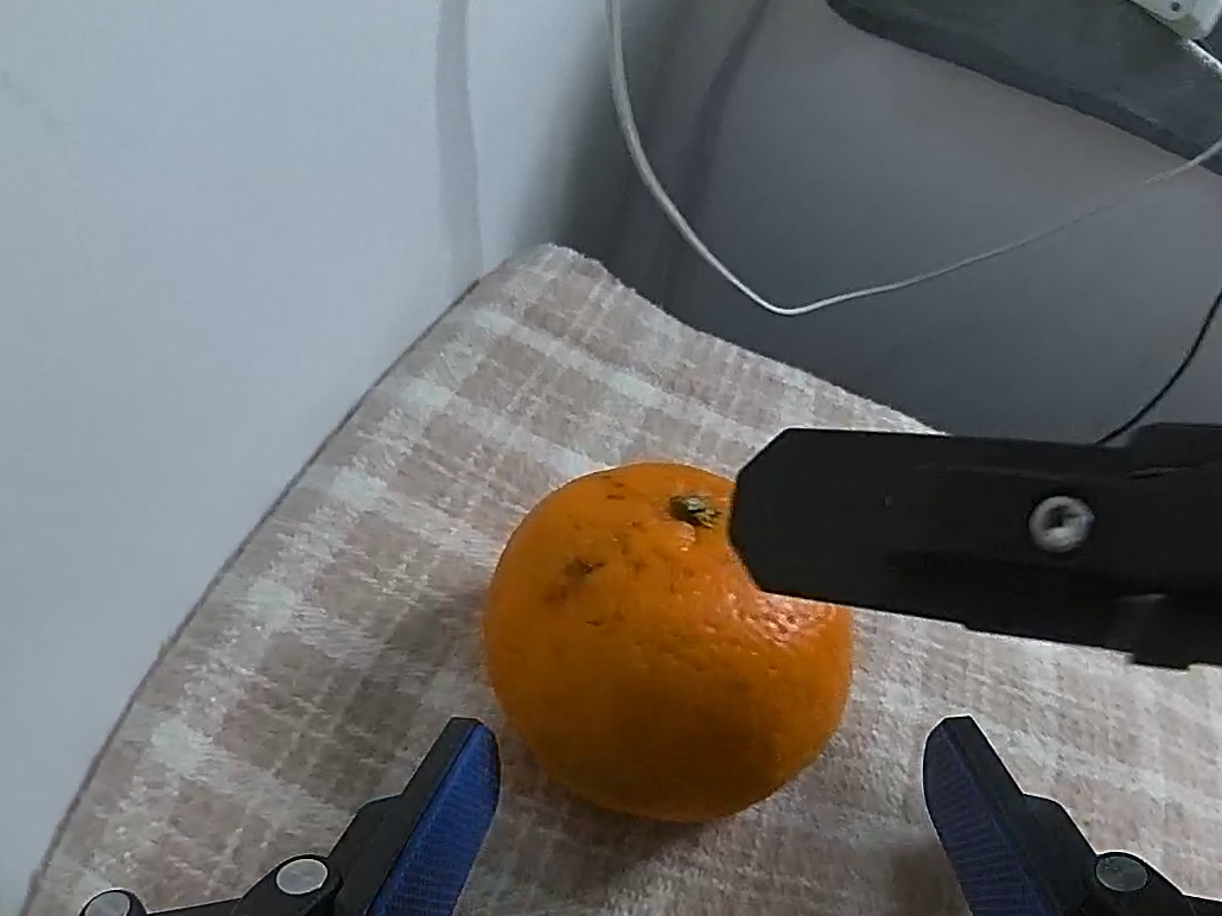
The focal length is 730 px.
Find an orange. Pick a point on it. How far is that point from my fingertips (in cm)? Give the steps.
Where the fingertips would meet: at (711, 728), depth ≈ 13.1 cm
Orange: at (669, 688), depth ≈ 11.4 cm
Forward = object depth − fingertip depth = 11.4 − 13.1 = -1.7 cm
Right of the fingertips ≈ -0.7 cm
Down from the fingertips ≈ -1.1 cm
Straight-line distance = √(forward² + right² + down²) = √((-1.7)² + (-0.7)² + (-1.1)²) = 2.1 cm
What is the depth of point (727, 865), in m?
0.143
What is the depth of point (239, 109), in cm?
8.8
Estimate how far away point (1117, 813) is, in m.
0.182
